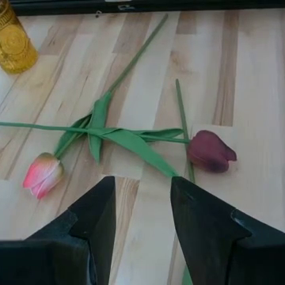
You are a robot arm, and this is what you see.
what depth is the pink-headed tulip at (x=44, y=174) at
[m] About 0.264 metres.
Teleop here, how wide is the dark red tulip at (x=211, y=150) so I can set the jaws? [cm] Best guess: 4.3 centimetres.
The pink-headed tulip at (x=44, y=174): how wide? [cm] Best guess: 4.2 centimetres.
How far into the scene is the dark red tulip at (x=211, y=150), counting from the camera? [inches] 9.6 inches or so.
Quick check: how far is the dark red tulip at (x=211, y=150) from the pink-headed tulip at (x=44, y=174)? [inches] Approximately 6.6 inches.
